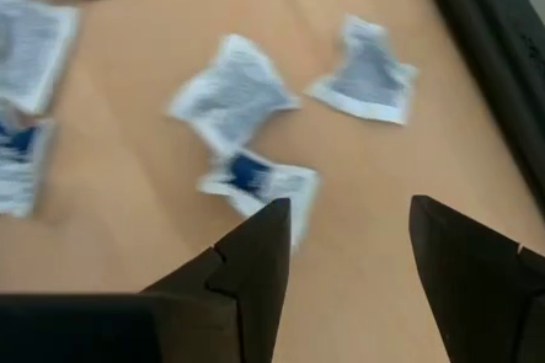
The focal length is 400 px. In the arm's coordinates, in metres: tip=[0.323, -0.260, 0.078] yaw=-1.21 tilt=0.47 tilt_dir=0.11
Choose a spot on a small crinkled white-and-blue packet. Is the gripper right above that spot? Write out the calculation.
Small crinkled white-and-blue packet: pixel (252, 180)
Going straight down, the gripper lands at: (311, 199)
Error right in the image ≈ -0.027 m
Error up in the image ≈ 0.009 m
Image right, in the arm's axes = (cos(yaw), sin(yaw)) = (cos(-1.21), sin(-1.21)) = (0.353, -0.936)
Image up, in the arm's axes = (-sin(yaw), cos(yaw)) = (0.936, 0.353)
Move = error right * image right + error up * image up = -0.027 * (0.353, -0.936) + 0.009 * (0.936, 0.353) = (-0.001, 0.028) m
New position = tip + move = (0.323, -0.260) + (-0.001, 0.028) = (0.322, -0.232) m
Length of the move = sqrt((-0.001)^2 + 0.028^2) = 0.028 m
Lined up (within 0.02 m)? 0.028 >= 0.02, so no
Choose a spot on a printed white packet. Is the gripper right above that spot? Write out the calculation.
Printed white packet: pixel (225, 102)
Going straight down, the gripper lands at: (311, 199)
Error right in the image ≈ -0.039 m
Error up in the image ≈ 0.042 m
Image right, in the arm's axes = (cos(yaw), sin(yaw)) = (cos(-1.21), sin(-1.21)) = (0.353, -0.936)
Image up, in the arm's axes = (-sin(yaw), cos(yaw)) = (0.936, 0.353)
Move = error right * image right + error up * image up = -0.039 * (0.353, -0.936) + 0.042 * (0.936, 0.353) = (0.026, 0.051) m
New position = tip + move = (0.323, -0.260) + (0.026, 0.051) = (0.349, -0.209) m
Length of the move = sqrt(0.026^2 + 0.051^2) = 0.057 m
Lined up (within 0.02 m)? 0.057 >= 0.02, so no
